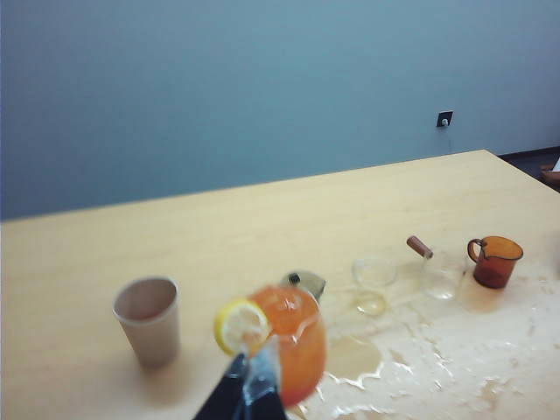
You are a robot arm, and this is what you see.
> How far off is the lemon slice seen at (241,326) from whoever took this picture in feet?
1.0 feet
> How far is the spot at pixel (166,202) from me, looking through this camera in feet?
2.7 feet
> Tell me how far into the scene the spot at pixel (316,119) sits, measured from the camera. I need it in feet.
6.7 feet
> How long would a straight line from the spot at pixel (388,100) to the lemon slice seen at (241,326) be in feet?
6.6 feet
